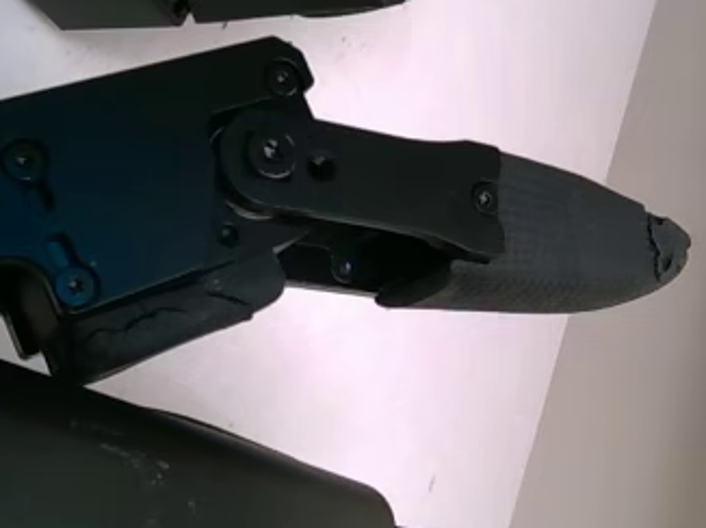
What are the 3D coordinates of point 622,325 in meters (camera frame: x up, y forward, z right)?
(-0.050, 0.694, 0.217)

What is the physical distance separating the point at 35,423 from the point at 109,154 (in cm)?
2.8

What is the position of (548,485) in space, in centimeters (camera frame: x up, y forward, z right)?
(-17.6, 67.5, 15.5)

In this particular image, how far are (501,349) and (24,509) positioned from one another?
410 mm

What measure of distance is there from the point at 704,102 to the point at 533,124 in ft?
1.179

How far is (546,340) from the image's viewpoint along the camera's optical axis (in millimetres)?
521

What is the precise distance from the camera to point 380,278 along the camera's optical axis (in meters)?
0.106

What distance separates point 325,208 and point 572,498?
0.632 meters

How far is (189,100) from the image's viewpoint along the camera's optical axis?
3.45 inches

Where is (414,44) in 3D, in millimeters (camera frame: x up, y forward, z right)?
(82, 323, 23)

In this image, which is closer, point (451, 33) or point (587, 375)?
point (451, 33)

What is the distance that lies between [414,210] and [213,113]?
0.081 feet

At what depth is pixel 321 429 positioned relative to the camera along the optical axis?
312 mm

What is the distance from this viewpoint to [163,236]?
83 millimetres

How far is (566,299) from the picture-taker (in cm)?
11.2

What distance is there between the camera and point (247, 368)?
0.885 ft

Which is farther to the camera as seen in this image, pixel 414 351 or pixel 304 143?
pixel 414 351

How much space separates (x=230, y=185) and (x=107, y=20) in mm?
104

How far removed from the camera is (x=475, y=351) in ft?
1.410

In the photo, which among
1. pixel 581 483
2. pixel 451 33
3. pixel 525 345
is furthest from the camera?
pixel 581 483

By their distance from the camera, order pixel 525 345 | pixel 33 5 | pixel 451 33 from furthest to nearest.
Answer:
1. pixel 525 345
2. pixel 451 33
3. pixel 33 5

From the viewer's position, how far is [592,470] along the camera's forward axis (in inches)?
26.37

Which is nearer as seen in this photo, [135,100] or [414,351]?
[135,100]
